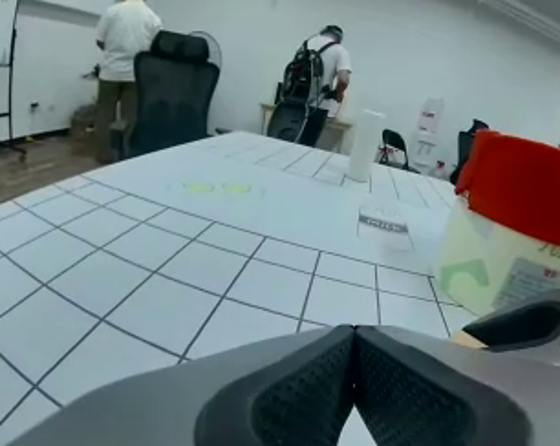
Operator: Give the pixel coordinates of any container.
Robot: (x=538, y=194)
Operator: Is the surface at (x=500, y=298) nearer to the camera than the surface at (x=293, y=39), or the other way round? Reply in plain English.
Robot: Between the surface at (x=293, y=39) and the surface at (x=500, y=298), the lens is nearest to the surface at (x=500, y=298).
